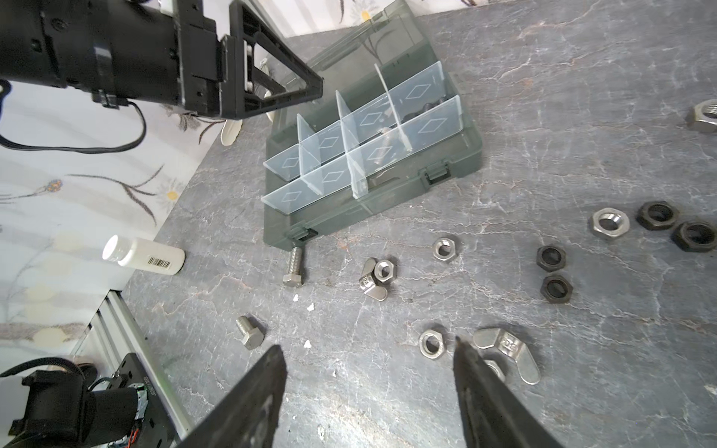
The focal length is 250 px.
If the silver screw at column 252, row 336 tows the black hex nut at column 658, row 215 behind it, which way is the pair heading in the image, right or left?
1. left
2. right
Answer: 1
If the black hex nut at column 658, row 215 and the silver screw at column 252, row 336 were towed in a line straight toward the camera, would the silver screw at column 252, row 336 be in front?
1. no
2. yes
Answer: 1
With focus locked on the silver screw at column 252, row 336, does the black hex nut at column 658, row 215 sit behind the focus or in front of the focus?
1. behind the focus
2. in front of the focus
Answer: 2
With x increasing to the right across the image, is the x-coordinate of the silver screw at column 252, row 336 less than that of the black hex nut at column 658, row 215?
1. yes
2. no
Answer: 1
